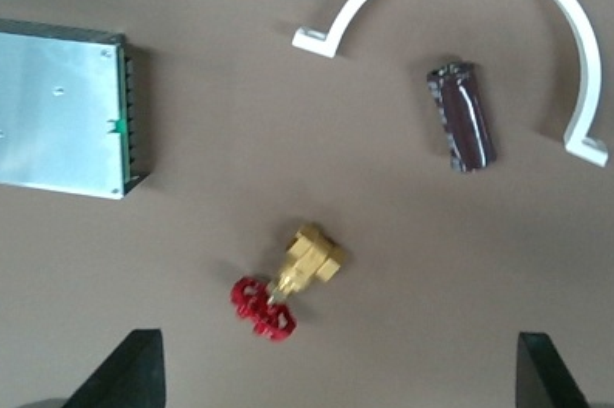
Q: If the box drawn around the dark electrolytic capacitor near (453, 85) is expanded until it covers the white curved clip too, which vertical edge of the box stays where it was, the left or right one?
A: right
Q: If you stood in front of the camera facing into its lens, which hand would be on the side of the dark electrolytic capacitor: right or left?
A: left
